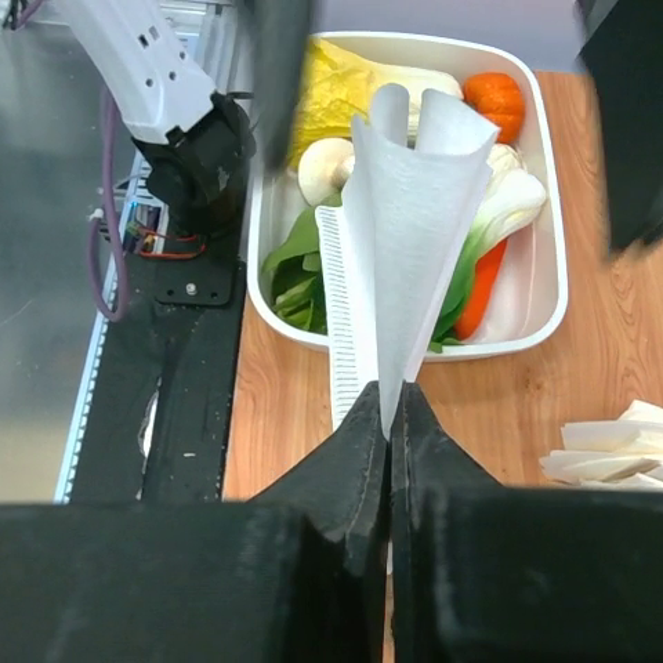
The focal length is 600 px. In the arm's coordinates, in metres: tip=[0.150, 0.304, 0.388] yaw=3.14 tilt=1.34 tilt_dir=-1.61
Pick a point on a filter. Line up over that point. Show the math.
Filter: pixel (406, 235)
Spot straight below the gripper: (324, 551)
Error right in the image ≈ 0.007 m
Error up in the image ≈ 0.035 m
Image right, in the arm's axes = (cos(yaw), sin(yaw)) = (cos(3.14), sin(3.14)) = (-1.000, 0.002)
Image up, in the arm's axes = (-sin(yaw), cos(yaw)) = (-0.002, -1.000)
Move = error right * image right + error up * image up = 0.007 * (-1.000, 0.002) + 0.035 * (-0.002, -1.000) = (-0.007, -0.035) m
Goal = tip + move = (0.150, 0.304) + (-0.007, -0.035) = (0.143, 0.269) m
Distance to move = sqrt((-0.007)^2 + (-0.035)^2) = 0.036 m
Already lined up (within 0.02 m)? 0.036 >= 0.02, so no
